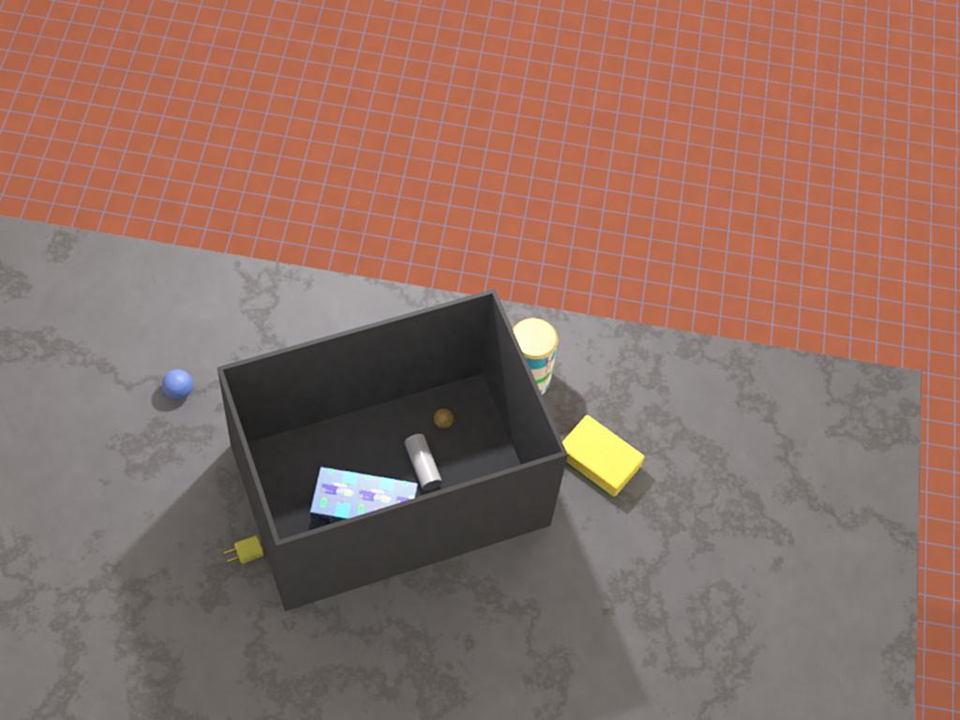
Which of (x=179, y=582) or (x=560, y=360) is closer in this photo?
(x=179, y=582)

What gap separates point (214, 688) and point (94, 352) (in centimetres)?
53.8

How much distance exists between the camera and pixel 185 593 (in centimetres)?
205.9

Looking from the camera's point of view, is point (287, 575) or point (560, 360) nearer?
point (287, 575)

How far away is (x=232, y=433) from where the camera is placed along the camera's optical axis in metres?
2.048

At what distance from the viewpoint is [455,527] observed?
6.625ft

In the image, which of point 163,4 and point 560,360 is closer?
point 560,360

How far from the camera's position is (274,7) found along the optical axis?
357.4 centimetres

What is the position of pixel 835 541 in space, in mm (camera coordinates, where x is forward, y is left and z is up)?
(2154, -493, -251)

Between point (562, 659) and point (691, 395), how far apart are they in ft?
1.474

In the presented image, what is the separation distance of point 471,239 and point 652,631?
1382mm

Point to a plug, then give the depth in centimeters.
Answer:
(247, 549), 207.4 centimeters

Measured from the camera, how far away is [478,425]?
7.243 ft

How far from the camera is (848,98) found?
11.616 feet

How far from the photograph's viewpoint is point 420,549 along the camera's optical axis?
6.700ft

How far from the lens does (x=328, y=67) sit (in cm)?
349.5

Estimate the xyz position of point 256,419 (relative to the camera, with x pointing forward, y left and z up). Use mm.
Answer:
(2123, 306, -81)

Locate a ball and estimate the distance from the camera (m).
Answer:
(177, 384), 2.169 m

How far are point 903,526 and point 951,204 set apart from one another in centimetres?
143.1
